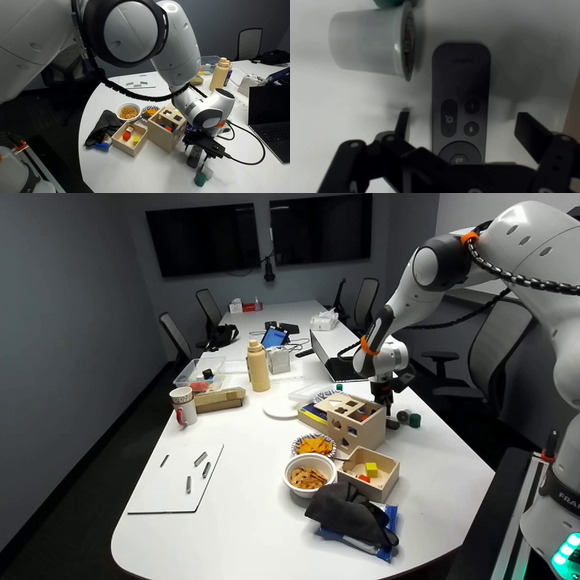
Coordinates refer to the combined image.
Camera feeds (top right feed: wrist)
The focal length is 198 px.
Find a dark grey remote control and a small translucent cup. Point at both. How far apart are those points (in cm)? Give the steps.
Dark grey remote control: pixel (460, 77), depth: about 16.0 cm
Small translucent cup: pixel (366, 43), depth: about 12.2 cm
Gap in the image plane: about 6.7 cm
Depth gap = 16.0 - 12.2 = 3.8 cm
Total distance = sqrt(gap in the image plane^2 + depth gap^2) = sqrt(6.7^2 + 3.8^2) = 7.7 cm
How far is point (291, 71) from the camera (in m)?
0.158
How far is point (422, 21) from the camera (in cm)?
15.5
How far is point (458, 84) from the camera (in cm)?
16.1
